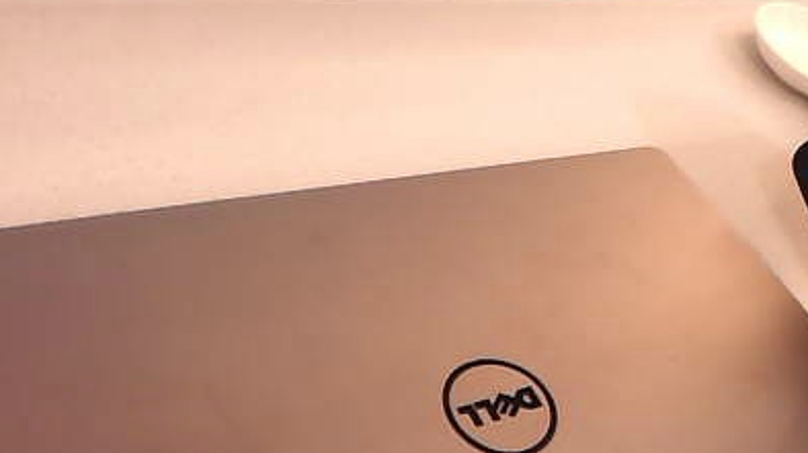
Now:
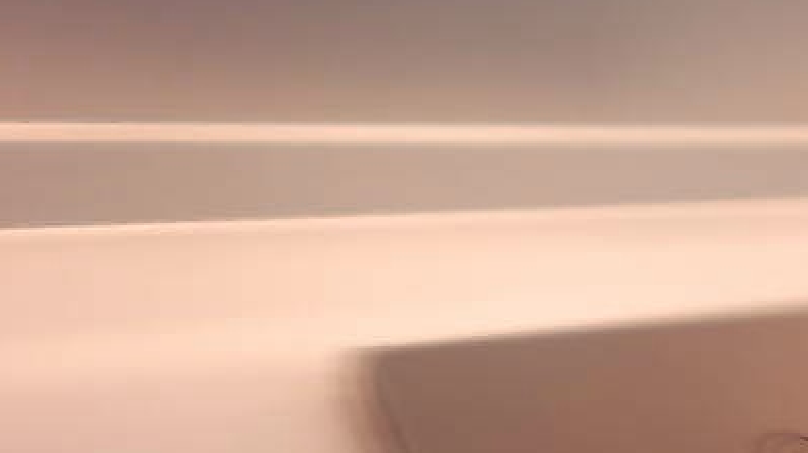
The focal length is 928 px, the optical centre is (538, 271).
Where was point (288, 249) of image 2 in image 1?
out of view
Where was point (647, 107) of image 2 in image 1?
out of view
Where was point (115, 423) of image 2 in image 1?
out of view
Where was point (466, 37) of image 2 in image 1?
out of view
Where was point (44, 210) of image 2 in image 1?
out of view
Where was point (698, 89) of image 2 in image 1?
out of view
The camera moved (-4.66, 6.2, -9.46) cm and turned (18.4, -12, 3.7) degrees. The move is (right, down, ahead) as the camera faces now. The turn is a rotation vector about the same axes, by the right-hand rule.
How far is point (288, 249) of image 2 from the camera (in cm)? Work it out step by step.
Match in image 1: out of view, so can't triangulate
Depth by eye ≈ 50.4 cm
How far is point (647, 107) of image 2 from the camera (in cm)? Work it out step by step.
Match in image 1: out of view, so can't triangulate
Depth by eye ≈ 61.9 cm
